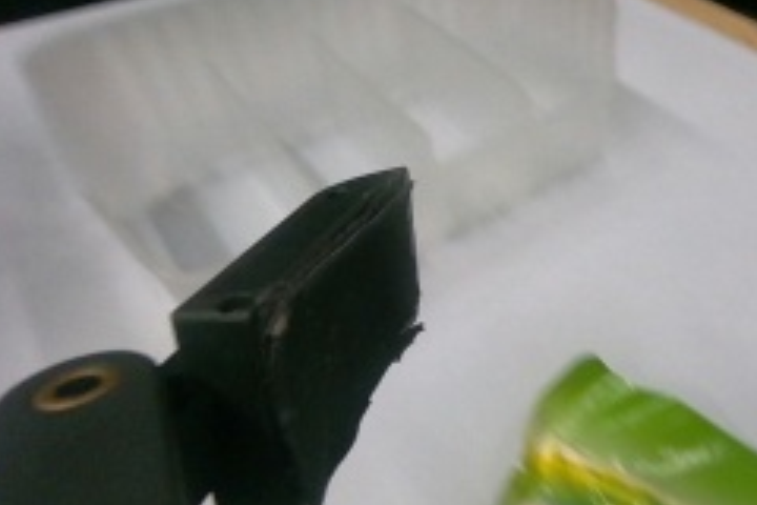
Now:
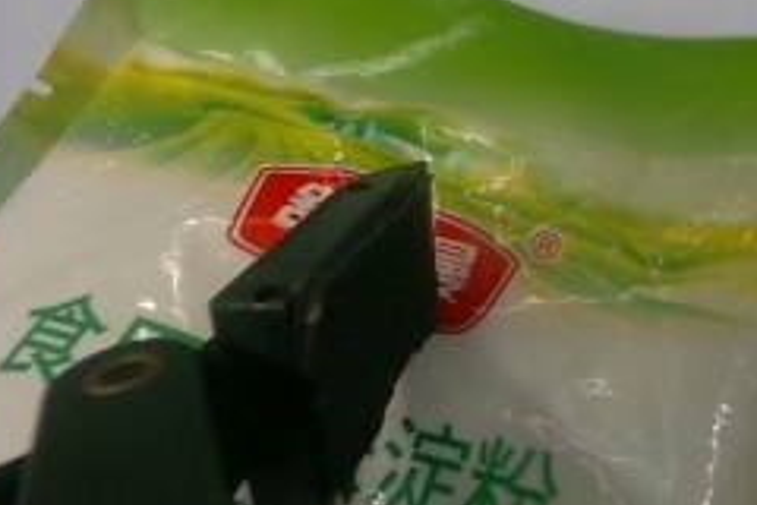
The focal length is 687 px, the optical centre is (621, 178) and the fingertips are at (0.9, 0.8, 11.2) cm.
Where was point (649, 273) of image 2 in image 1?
out of view
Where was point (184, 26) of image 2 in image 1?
[578, 434]
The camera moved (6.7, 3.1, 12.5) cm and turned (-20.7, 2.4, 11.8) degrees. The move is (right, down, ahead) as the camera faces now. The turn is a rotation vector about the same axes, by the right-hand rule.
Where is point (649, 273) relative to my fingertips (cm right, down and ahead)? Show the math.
Match in image 1: out of view, so can't triangulate
Estimated depth ≈ 10.0 cm
Right of the camera = (x - centre x) × depth / focal length = (649 - 621) × 10.0 / 687 = 0.4 cm
Down from the camera = (y - centre y) × depth / focal length = (273 - 178) × 10.0 / 687 = 1.4 cm
From the fingertips = (right, down, depth) - fingertips = (0.4, 1.4, 10.0) - (0.9, 0.8, 11.2) = (-0.5, 0.6, -1.2) cm
Would the fingertips close on that exact spot? yes
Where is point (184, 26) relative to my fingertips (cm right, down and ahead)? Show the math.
Match in image 1: (578, 434)
Lens distortion: small
With the camera's turn undone = (578, 434) rotated by (20.7, -2.4, -11.8) degrees = (578, 183)
Parallax in x = 578 - 184 = 394 px
Pixels from centre = 578 - 621 = -43 px
Depth = (focal length × move right - pixels from centre × move ahead) / parallax = (687 × 6.7 - (-43) × 12.5) / 394 = (4602.9 - (-537.5)) / 394 = 5140.4 / 394 = 13.0 cm
Right of the camera = (x - centre x) × depth / focal length = (184 - 621) × 13.0 / 687 = -8.3 cm
Down from the camera = (y - centre y) × depth / focal length = (26 - 178) × 13.0 / 687 = -2.9 cm
From the fingertips = (right, down, depth) - fingertips = (-8.3, -2.9, 13.0) - (0.9, 0.8, 11.2) = (-9.2, -3.7, 1.8) cm
Would the fingertips close on that exact spot? no
